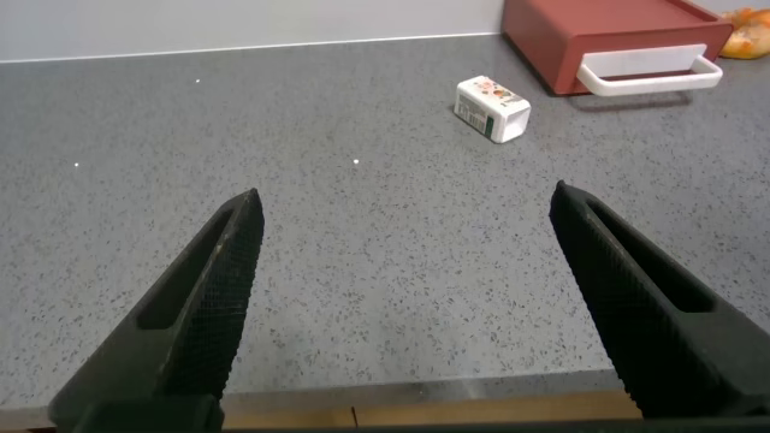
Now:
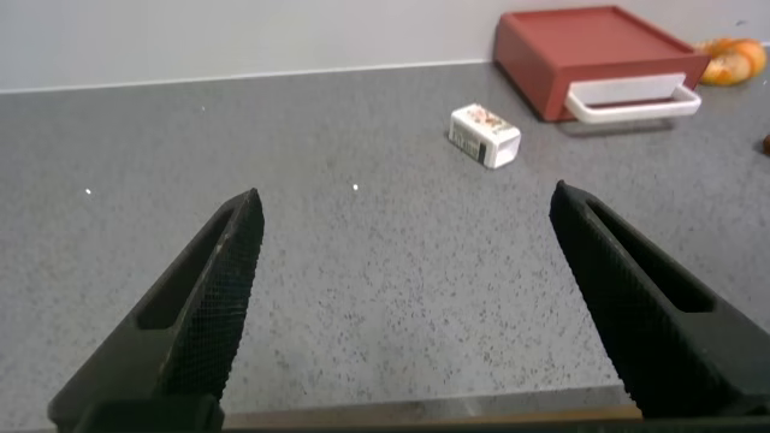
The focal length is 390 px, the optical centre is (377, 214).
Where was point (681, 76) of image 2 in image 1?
[701, 47]
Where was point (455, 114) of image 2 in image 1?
[461, 86]
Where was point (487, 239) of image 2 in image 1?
[494, 216]
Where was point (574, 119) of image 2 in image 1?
[586, 92]
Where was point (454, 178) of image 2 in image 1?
[459, 153]
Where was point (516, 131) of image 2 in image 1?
[526, 104]
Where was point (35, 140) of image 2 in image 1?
[22, 111]
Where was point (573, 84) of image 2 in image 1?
[586, 55]
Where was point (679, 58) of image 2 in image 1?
[700, 26]
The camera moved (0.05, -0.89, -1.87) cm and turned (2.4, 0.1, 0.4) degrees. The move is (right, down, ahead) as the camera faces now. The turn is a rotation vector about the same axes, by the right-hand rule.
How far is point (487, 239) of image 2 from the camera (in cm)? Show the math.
Match in image 1: (494, 216)
Lens distortion: small
Without the rotation = (494, 216) rotated by (-2.4, -0.1, -0.4) degrees = (493, 232)
Disparity in y = 232 − 239 = -7 px, too small to triangulate
Estimated depth ≈ 37.5 cm
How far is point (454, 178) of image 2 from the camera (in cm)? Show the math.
Match in image 1: (459, 153)
Lens distortion: small
Without the rotation = (459, 153) rotated by (-2.4, -0.1, -0.4) degrees = (457, 169)
Disparity in y = 169 − 178 = -9 px, too small to triangulate
Estimated depth ≈ 44.5 cm
